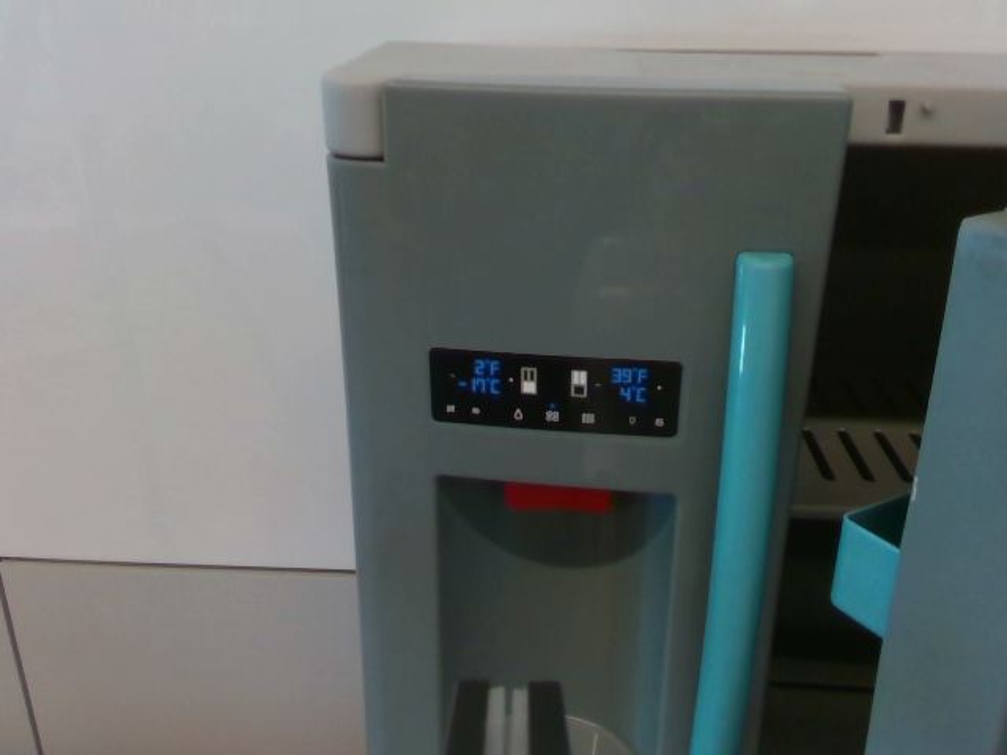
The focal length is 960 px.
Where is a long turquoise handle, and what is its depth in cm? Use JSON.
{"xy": [743, 504], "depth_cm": 33.7}
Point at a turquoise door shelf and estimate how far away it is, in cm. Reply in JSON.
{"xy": [874, 560], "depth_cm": 32.1}
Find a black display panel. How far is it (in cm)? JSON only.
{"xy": [554, 390], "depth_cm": 34.2}
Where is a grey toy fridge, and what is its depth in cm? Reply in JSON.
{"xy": [582, 205], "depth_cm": 31.4}
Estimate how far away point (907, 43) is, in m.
0.50
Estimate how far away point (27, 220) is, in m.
0.56
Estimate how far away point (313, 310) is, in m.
0.57
